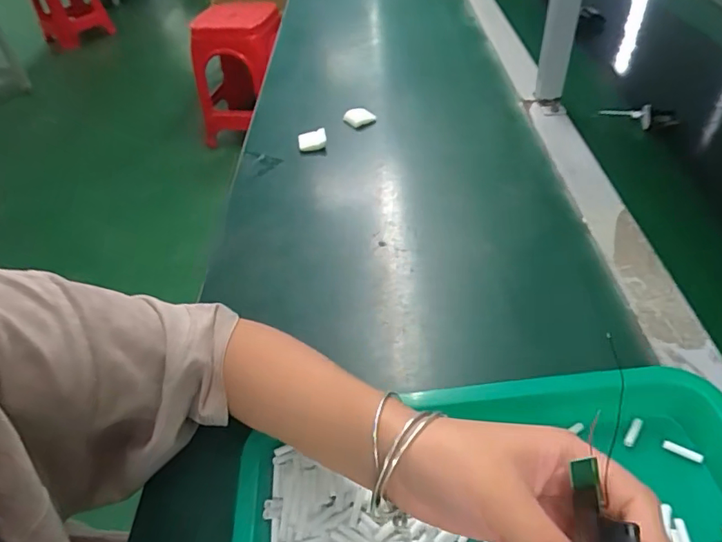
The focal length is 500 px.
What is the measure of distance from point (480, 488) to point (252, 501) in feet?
0.558

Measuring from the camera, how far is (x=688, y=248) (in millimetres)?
800

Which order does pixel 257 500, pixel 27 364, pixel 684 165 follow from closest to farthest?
pixel 27 364, pixel 257 500, pixel 684 165

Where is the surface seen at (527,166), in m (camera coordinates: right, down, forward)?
(0.203, -0.127, 0.607)

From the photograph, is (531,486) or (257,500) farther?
(257,500)

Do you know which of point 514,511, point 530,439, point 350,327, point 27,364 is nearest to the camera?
point 514,511

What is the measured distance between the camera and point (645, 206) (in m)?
0.774

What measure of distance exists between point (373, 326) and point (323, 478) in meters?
0.146

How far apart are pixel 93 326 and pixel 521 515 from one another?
9.31 inches

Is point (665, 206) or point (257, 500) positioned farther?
point (665, 206)

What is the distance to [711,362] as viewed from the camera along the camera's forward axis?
39.6 cm

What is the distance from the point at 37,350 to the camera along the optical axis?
0.251m

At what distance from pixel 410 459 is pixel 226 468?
7.22 inches

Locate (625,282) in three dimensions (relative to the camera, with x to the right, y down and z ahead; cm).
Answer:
(24.4, 1.1, 45.8)

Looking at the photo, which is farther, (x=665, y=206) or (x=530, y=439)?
(x=665, y=206)

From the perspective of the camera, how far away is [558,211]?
52.9 centimetres

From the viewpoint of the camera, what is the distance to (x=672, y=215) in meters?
0.770

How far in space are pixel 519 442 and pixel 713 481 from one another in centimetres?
20.0

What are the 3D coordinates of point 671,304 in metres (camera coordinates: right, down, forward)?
(0.271, 0.029, 0.435)

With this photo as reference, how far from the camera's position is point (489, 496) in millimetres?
202

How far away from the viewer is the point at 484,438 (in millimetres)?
224

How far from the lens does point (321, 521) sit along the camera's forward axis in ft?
1.045

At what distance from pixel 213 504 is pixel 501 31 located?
0.995 meters
